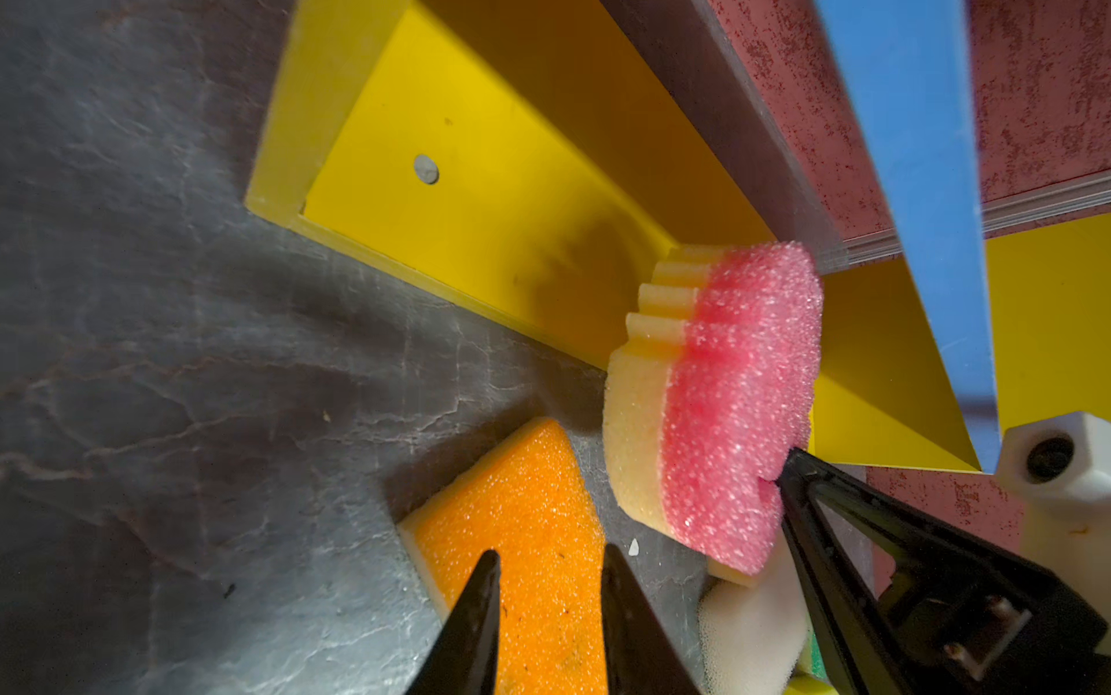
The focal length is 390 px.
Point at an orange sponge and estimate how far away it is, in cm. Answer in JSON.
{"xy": [518, 508], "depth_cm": 14.6}
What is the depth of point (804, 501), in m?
0.147
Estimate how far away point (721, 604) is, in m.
0.251
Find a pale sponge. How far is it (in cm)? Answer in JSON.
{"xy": [715, 365], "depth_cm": 10.3}
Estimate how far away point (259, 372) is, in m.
0.113
